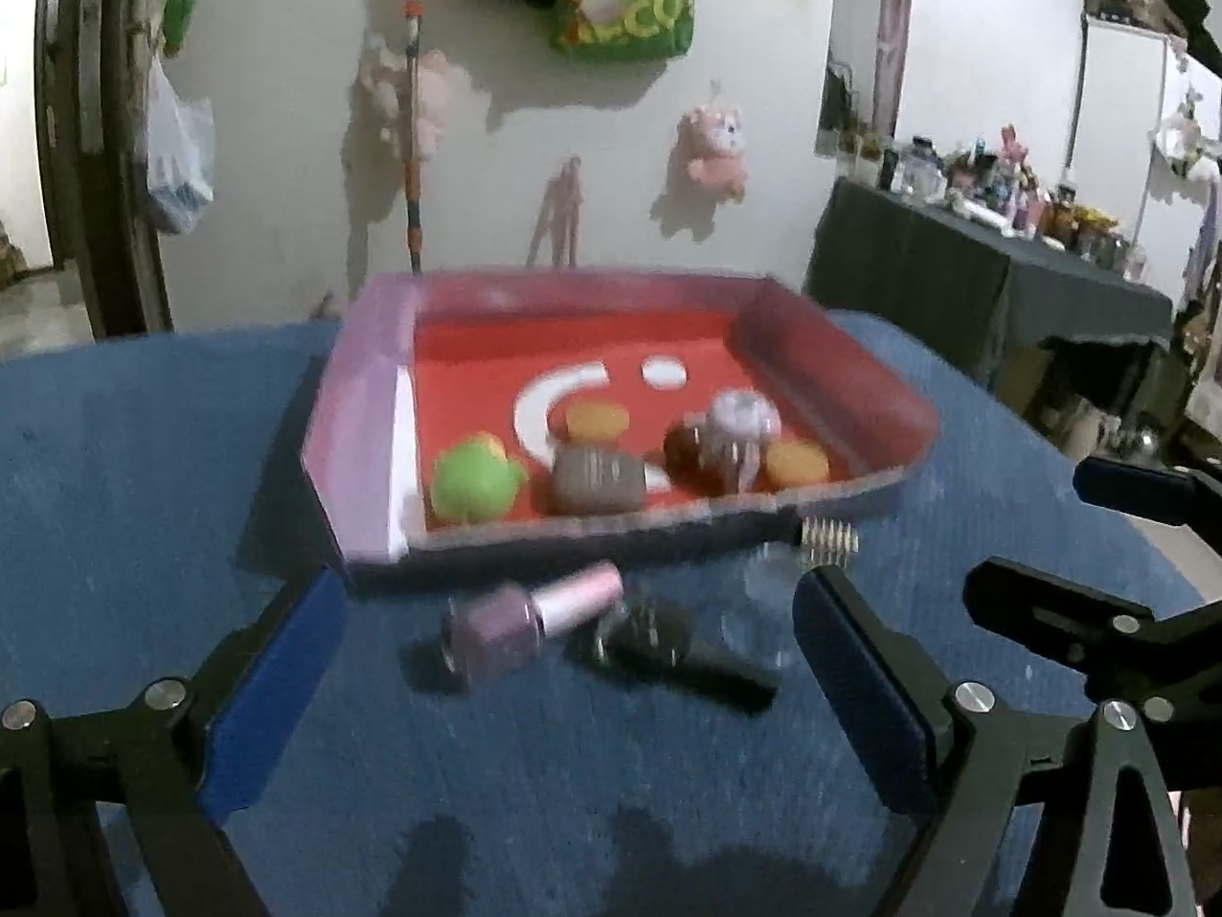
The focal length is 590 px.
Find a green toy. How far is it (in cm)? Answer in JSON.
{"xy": [476, 478], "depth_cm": 26.9}
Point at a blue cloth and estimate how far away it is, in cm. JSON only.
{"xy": [93, 515], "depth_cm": 25.6}
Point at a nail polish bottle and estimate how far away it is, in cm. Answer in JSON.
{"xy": [529, 622], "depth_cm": 20.7}
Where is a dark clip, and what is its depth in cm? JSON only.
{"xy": [672, 644], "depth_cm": 21.2}
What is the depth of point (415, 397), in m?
0.389
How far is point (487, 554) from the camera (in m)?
0.238
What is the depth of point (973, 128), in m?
1.484
